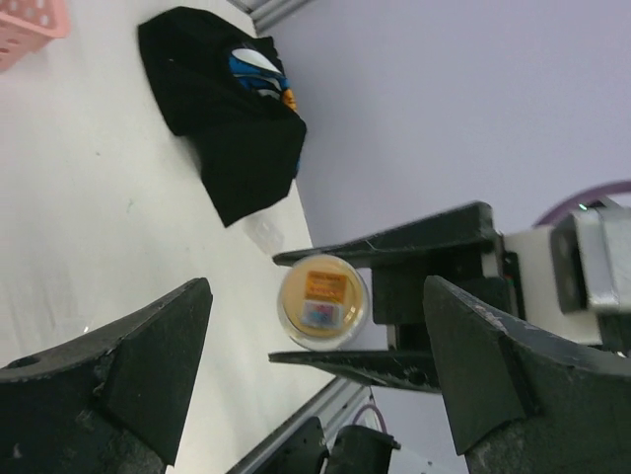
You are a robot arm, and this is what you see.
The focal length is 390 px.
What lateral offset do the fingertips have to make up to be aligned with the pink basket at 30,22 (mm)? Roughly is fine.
left 226 mm
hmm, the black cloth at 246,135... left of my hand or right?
left
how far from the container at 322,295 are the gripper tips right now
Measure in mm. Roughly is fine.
26 mm
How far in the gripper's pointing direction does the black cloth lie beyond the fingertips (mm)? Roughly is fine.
350 mm
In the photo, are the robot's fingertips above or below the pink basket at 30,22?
below
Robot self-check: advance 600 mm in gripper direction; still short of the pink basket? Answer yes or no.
no
